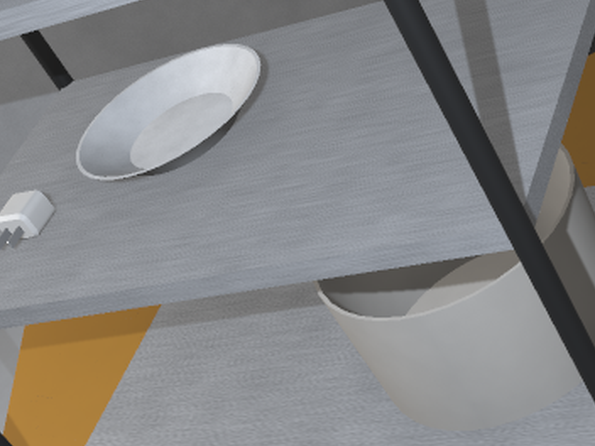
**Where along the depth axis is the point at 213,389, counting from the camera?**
46.0 in

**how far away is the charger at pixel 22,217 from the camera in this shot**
40.8 in

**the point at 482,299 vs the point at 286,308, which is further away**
The point at 286,308

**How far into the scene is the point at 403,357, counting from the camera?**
37.4 in

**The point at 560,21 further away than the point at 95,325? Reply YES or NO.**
NO

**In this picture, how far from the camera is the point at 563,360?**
37.5 in

